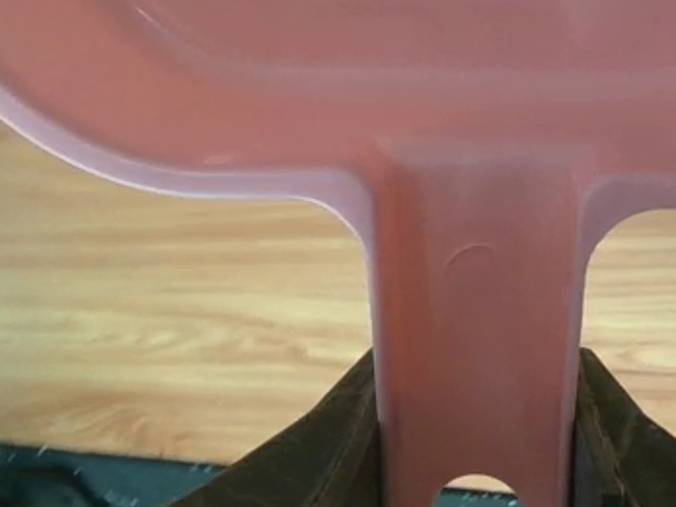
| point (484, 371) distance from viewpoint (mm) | 108 |
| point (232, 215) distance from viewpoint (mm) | 263 |
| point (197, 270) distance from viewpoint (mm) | 290 |
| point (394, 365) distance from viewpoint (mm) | 109 |
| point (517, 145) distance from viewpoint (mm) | 101 |
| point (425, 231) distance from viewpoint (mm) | 104 |
